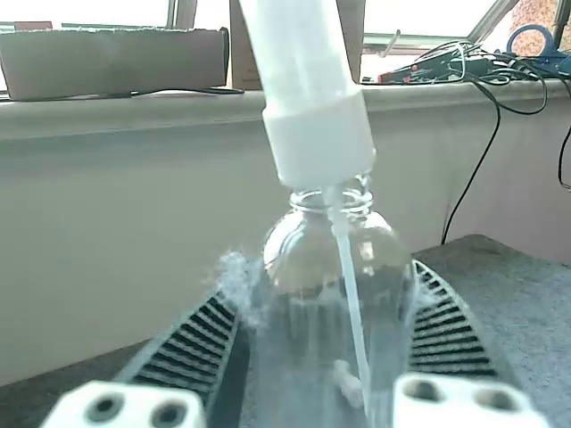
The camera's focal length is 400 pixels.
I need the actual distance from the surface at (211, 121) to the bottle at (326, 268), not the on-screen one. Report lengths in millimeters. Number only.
342
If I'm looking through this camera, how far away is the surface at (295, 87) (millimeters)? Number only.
87
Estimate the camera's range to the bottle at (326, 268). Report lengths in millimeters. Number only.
100
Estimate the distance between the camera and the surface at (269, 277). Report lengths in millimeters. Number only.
106
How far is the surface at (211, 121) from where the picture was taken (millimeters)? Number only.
413
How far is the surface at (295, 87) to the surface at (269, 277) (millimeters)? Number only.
48
